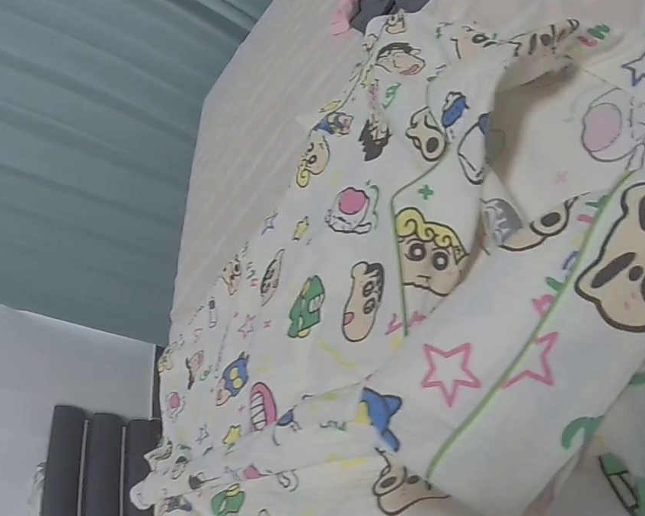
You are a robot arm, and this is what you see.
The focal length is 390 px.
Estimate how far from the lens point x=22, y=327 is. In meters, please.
1.704 m
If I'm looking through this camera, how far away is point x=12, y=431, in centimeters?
140.2 cm
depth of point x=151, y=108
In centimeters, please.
140.4 cm
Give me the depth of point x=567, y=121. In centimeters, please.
17.2 cm
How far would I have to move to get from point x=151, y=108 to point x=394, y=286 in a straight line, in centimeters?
148.1 cm
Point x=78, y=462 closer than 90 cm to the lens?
No
